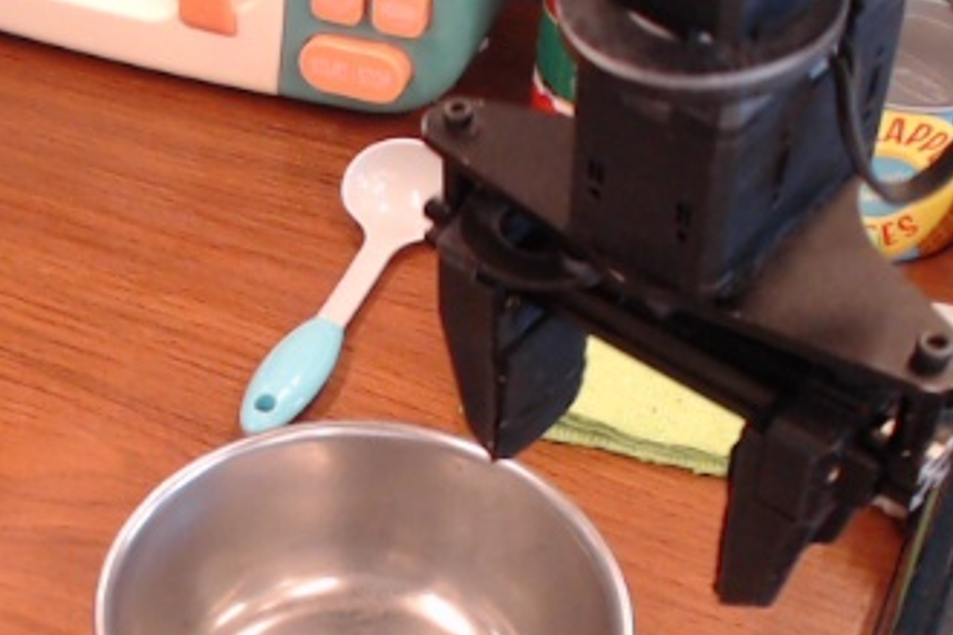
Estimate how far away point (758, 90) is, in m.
0.237
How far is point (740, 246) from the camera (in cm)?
26.7
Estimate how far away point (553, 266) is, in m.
0.304
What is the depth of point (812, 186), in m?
0.275
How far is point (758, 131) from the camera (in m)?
0.250
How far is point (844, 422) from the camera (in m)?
0.269
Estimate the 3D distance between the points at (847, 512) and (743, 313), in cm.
5.9
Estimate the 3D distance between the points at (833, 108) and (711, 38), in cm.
4.1
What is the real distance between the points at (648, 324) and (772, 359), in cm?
2.1
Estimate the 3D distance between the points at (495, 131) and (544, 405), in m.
0.061
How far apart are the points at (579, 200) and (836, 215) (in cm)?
4.1
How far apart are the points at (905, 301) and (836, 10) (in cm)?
4.9
